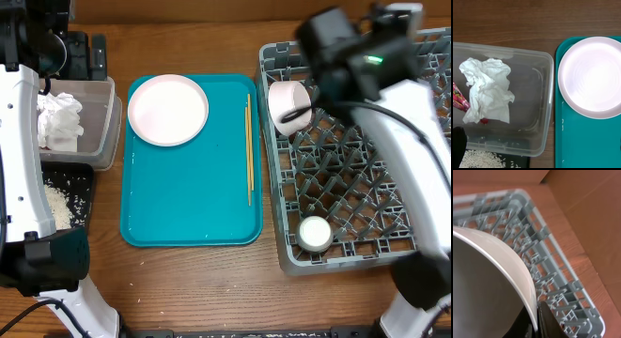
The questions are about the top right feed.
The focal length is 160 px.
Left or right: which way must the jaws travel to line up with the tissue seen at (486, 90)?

Left.

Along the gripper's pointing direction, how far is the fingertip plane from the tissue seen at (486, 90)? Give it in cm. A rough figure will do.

21 centimeters.

